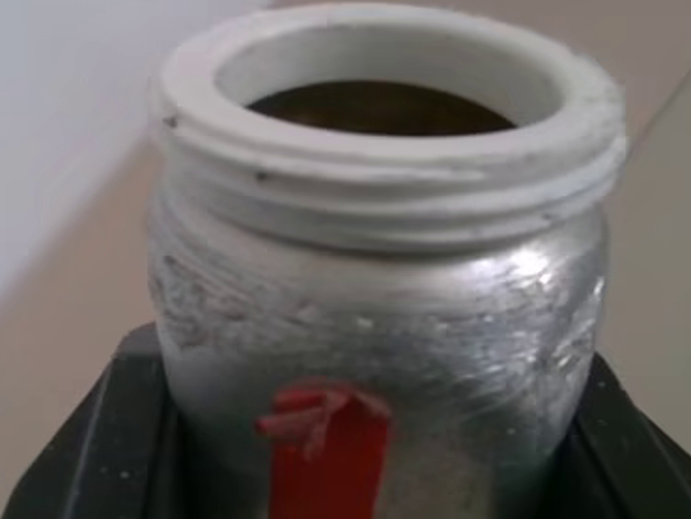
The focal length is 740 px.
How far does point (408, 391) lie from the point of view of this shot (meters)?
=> Roughly 0.058 m from the viewpoint.
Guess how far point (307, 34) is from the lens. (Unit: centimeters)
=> Looks like 6.9 cm.
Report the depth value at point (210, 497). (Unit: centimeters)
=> Looks like 7.1 cm.
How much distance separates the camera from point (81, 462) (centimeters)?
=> Point (81, 462) sits about 6.2 cm away.
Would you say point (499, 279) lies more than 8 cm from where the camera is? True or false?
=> False
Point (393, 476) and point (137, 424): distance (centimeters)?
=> 2.4 cm
